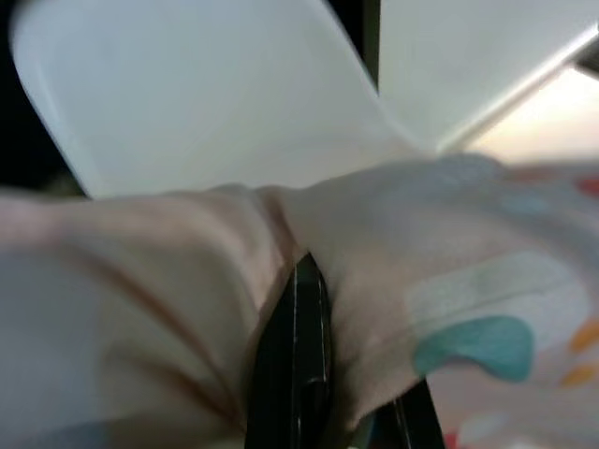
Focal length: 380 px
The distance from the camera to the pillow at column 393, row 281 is 3.0 inches.
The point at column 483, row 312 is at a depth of 2.7 inches.
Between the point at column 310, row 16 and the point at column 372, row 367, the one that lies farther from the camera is the point at column 310, row 16.
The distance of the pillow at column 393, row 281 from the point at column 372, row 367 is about 0.7 inches.
